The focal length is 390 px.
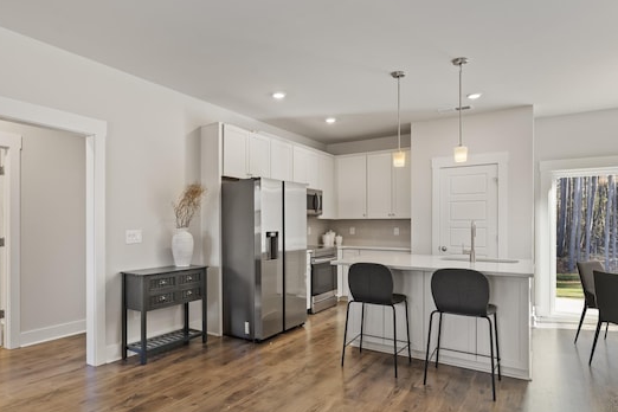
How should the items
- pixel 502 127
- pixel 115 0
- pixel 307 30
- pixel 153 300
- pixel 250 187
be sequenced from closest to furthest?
pixel 115 0 → pixel 307 30 → pixel 153 300 → pixel 250 187 → pixel 502 127

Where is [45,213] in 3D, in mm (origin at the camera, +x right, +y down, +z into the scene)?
(-2967, 88, 4263)

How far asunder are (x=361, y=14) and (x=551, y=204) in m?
4.32

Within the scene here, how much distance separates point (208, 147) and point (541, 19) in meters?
3.32

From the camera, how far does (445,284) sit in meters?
3.19

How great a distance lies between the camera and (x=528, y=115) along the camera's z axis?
203 inches

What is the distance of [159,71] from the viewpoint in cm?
381

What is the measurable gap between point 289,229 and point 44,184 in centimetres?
283

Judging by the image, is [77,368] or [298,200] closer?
[77,368]

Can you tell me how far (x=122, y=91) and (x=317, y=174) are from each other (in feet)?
11.1

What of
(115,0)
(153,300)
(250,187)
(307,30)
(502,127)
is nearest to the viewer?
(115,0)

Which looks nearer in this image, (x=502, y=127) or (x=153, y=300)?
(x=153, y=300)

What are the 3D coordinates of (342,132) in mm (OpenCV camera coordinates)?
(537, -1195, 6513)

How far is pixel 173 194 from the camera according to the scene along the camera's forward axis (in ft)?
14.1

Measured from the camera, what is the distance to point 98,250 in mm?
3521

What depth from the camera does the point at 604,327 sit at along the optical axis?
4861 mm

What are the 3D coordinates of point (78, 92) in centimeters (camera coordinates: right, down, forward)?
(-205, -100, 343)

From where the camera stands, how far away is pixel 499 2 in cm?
276

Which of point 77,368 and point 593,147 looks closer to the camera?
point 77,368

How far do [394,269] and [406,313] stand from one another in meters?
0.46

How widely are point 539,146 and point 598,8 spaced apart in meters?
3.18

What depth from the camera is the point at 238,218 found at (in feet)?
14.5

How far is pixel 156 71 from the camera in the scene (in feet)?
12.5
